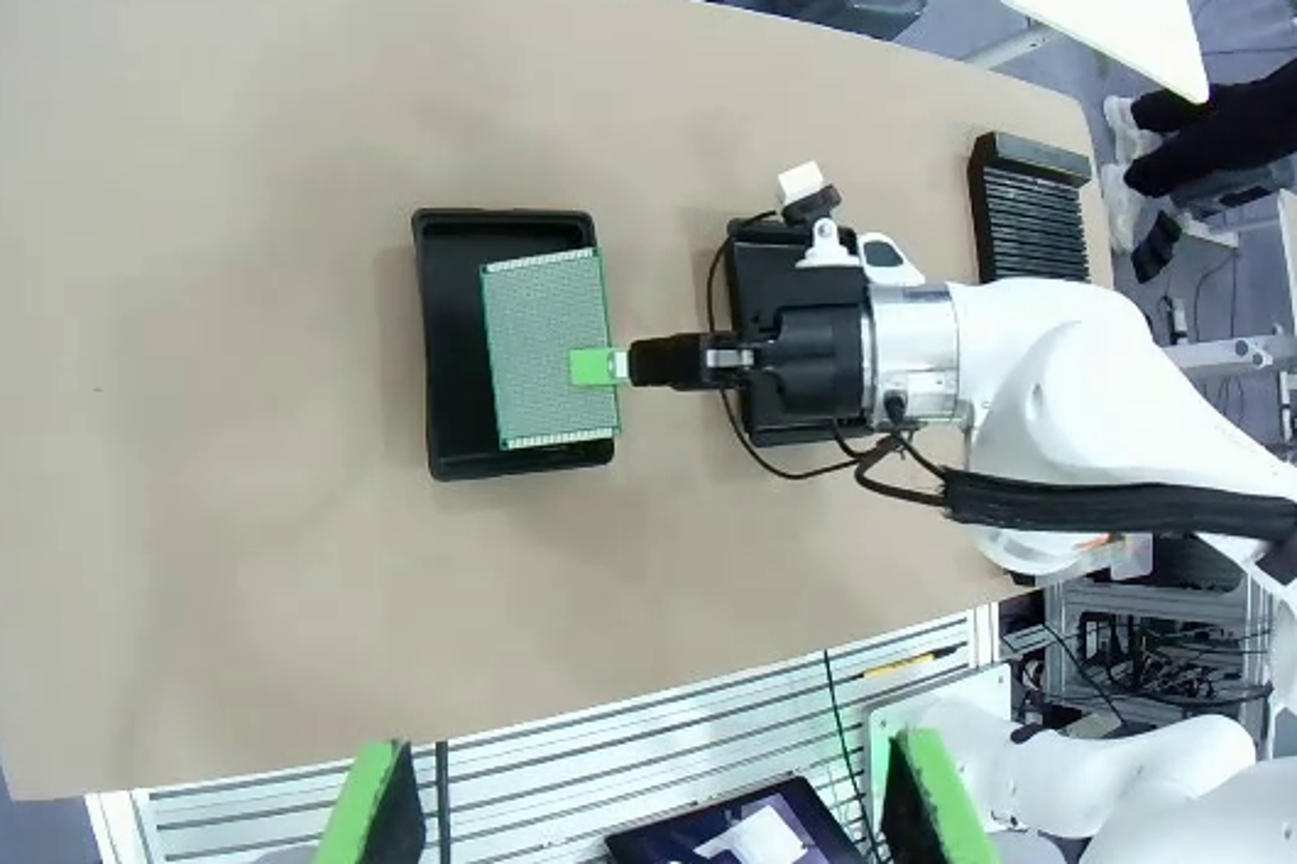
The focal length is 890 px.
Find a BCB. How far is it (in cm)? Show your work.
Pixel: (539, 351)
Endpoints: (539, 255), (561, 443)
Size in pixels = √((561 - 539)² + (443 - 255)²) = 189 px
Actual size ≈ 12.1 cm
Distance from the camera = focal length × actual size / size in pixels = 890 × 12.1 / 189 = 57.0 cm
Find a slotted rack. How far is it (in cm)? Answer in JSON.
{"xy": [1024, 201], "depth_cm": 88.5}
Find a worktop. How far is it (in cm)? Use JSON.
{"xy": [184, 378], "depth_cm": 53.6}
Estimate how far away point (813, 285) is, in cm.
50.4
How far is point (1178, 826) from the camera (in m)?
0.671
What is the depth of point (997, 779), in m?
0.893
